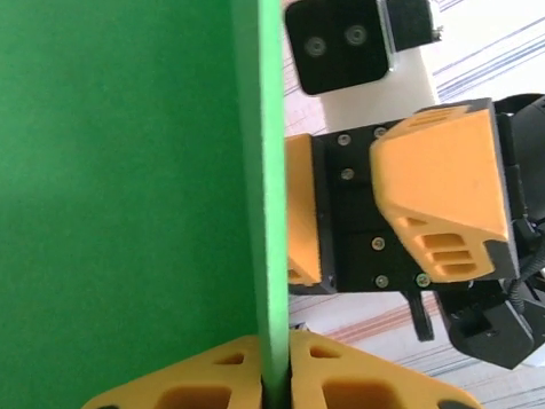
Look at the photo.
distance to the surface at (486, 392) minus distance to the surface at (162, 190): 54cm.
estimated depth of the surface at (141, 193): 11cm.
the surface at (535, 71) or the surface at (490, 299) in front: The surface at (490, 299).
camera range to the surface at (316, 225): 18cm.
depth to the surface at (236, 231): 11cm.
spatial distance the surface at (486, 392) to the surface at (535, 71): 45cm.
